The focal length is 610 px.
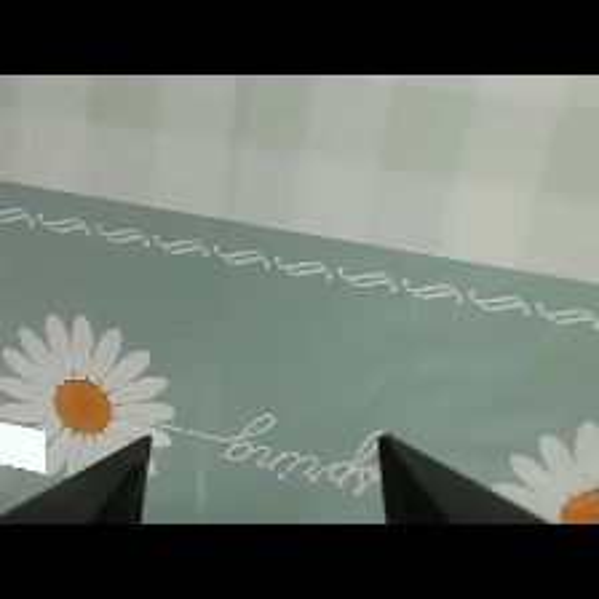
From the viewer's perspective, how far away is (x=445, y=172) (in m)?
0.316

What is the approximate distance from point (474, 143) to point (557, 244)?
0.223ft

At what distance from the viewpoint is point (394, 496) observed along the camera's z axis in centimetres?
18.2

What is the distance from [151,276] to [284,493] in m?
0.158

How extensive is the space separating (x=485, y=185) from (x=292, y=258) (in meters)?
0.107

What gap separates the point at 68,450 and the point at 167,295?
0.132m

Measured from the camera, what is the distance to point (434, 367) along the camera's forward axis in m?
0.348

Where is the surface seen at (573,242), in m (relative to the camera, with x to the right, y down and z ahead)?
(0.160, -0.047, 0.315)

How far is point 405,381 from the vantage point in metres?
0.353

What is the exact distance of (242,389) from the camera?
37.2 centimetres

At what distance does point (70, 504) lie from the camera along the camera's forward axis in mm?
140

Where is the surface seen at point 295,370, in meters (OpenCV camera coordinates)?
(0.021, 0.022, 0.363)

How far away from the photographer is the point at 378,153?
319 millimetres

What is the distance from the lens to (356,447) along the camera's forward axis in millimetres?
370

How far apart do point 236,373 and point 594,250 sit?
20.4cm

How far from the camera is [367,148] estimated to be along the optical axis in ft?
1.047

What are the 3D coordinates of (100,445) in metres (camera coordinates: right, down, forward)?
(-0.104, 0.073, 0.401)

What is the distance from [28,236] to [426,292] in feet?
0.772
